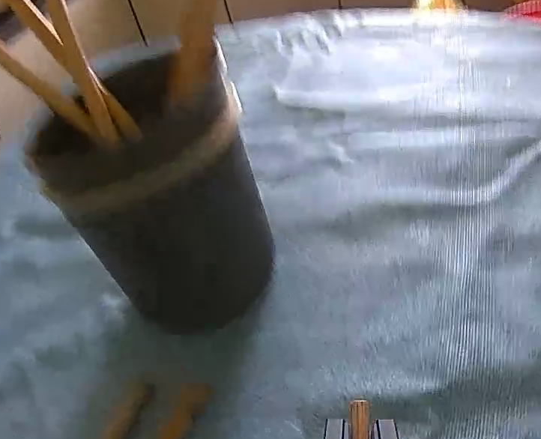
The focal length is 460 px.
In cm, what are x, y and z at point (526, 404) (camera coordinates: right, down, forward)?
(9.2, 6.5, 13.7)

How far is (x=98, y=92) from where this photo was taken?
0.177m

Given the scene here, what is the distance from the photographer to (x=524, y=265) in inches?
7.11

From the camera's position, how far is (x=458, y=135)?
258 millimetres

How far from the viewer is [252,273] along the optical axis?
0.199m

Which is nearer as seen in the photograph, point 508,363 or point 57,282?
point 508,363

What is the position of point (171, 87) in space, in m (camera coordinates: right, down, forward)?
(-0.040, -0.054, 0.178)

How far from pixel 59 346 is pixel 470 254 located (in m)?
0.212

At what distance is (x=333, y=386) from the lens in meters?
0.166

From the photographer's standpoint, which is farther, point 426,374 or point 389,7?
point 389,7

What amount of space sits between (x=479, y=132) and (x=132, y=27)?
5.151 ft

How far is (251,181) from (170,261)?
1.89 inches

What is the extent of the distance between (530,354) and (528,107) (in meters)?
0.188

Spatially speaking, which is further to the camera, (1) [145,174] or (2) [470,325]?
(2) [470,325]

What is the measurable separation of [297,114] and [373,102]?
0.053 m

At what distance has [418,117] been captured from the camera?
0.281m

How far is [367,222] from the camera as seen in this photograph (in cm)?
22.3

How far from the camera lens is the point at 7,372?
0.220 m

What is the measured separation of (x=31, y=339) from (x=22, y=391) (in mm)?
33

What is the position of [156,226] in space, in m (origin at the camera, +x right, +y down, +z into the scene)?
(-0.040, 0.001, 0.159)

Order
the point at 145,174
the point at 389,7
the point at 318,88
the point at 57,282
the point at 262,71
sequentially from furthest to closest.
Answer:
1. the point at 389,7
2. the point at 262,71
3. the point at 318,88
4. the point at 57,282
5. the point at 145,174

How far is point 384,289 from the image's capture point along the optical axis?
0.631 ft

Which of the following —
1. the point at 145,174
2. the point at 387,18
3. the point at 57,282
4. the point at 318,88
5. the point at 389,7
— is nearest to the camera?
the point at 145,174
